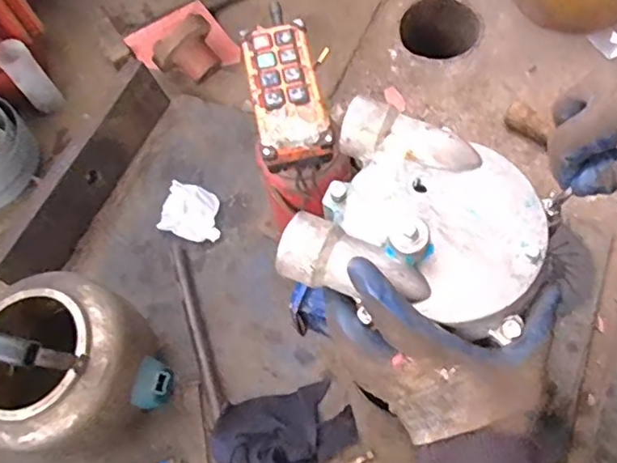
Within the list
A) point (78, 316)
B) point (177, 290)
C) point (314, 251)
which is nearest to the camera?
point (314, 251)

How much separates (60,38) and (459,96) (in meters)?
0.752

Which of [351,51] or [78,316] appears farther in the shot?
[351,51]

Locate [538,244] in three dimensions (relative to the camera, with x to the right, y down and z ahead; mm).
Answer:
(160, 9, 398)

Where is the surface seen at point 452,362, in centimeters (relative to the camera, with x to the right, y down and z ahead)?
(9.4, 8.5, 37.4)

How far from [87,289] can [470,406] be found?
1.723 feet

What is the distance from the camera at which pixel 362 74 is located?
1.034 metres

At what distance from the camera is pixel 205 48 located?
1005 mm

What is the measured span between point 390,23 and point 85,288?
0.701m

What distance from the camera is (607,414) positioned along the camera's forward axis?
2.444ft

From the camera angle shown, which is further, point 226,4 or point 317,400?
point 226,4

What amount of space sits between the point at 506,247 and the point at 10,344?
48.2cm

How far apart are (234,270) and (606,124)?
62.5cm

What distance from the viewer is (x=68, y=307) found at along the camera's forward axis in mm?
709

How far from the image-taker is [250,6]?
1.109 m

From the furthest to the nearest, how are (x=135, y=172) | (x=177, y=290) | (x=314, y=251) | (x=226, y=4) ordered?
(x=226, y=4) → (x=135, y=172) → (x=177, y=290) → (x=314, y=251)

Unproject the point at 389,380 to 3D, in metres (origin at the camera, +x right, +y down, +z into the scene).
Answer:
(0.056, 0.103, 0.402)

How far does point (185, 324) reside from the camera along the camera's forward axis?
84.8 cm

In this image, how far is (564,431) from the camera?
740mm

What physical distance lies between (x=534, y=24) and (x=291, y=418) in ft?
2.643

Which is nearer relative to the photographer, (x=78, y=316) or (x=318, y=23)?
(x=78, y=316)

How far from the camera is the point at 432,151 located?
1.387 feet

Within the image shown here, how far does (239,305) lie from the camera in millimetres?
864
